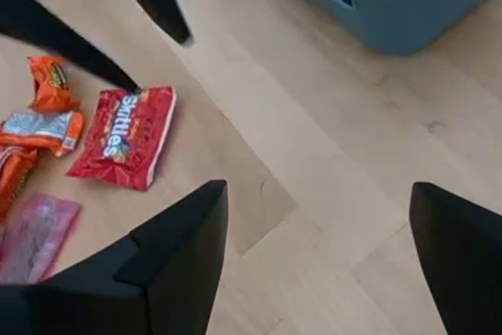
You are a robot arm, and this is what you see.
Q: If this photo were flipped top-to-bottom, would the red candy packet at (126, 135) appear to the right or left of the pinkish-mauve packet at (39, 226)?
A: Right
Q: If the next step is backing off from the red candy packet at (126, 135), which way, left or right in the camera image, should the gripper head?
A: Right
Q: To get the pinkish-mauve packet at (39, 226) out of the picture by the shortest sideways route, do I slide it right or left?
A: Left
